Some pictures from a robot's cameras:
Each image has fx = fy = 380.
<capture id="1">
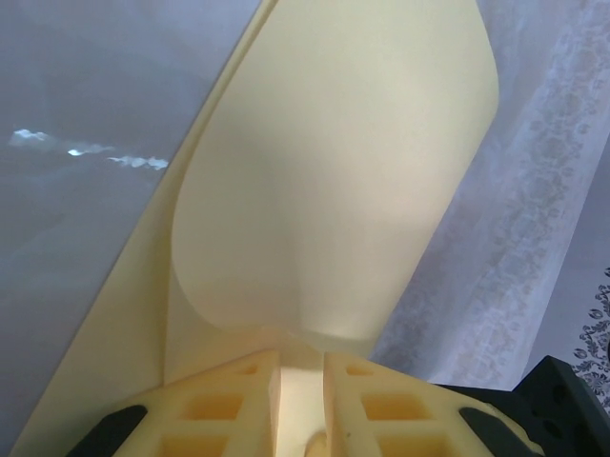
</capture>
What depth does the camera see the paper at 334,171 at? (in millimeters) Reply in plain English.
The depth is 90 mm.
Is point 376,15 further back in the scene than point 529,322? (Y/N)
N
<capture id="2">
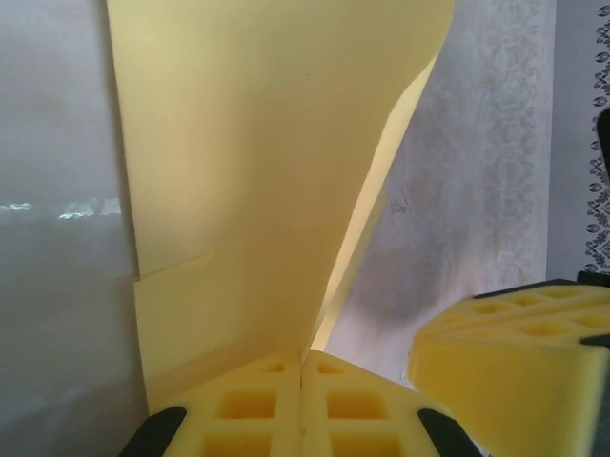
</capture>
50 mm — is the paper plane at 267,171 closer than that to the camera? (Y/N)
N
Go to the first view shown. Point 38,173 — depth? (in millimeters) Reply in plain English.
It's 48 mm away.
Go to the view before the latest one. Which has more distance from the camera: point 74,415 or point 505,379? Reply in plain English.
Probably point 505,379.
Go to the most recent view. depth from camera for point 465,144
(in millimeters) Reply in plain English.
220 mm from the camera.
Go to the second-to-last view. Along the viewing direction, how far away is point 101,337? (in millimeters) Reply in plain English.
Point 101,337 sits about 61 mm away.
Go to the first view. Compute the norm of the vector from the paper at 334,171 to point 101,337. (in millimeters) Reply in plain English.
It's about 59 mm.
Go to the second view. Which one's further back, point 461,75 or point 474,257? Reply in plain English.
Point 474,257.
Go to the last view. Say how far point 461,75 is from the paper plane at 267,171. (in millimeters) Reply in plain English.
Around 167 mm.
